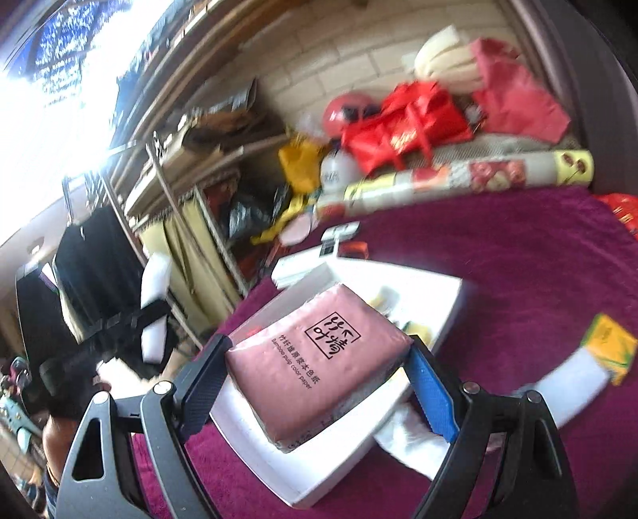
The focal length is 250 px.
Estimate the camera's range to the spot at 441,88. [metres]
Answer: Roughly 0.512 metres from the viewpoint.
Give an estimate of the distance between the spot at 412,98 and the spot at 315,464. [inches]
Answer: About 33.8 inches apart.
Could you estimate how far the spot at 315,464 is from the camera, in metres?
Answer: Estimated at 0.181 metres.
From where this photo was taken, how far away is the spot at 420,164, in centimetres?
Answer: The camera is 62.2 centimetres from the spot at 420,164.
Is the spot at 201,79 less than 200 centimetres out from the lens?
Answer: Yes
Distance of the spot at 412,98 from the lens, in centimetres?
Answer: Close to 57.1 centimetres.
